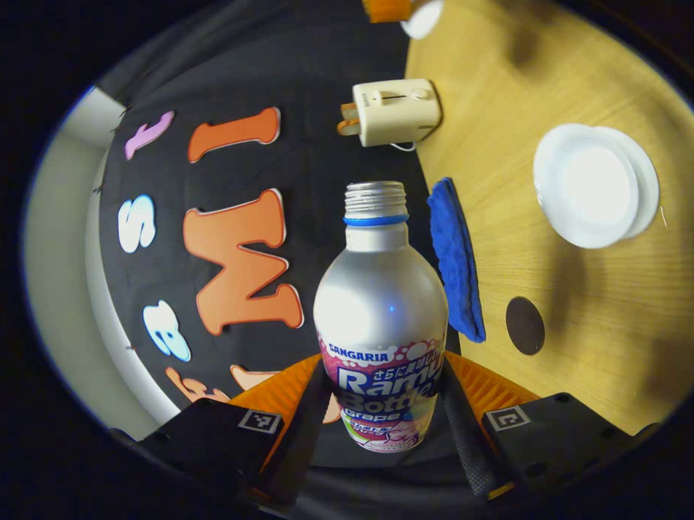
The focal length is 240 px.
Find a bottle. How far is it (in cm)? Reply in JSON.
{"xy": [380, 311], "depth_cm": 8.6}
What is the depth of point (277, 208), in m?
0.505
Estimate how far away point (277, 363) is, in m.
0.481
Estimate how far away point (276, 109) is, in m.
0.485
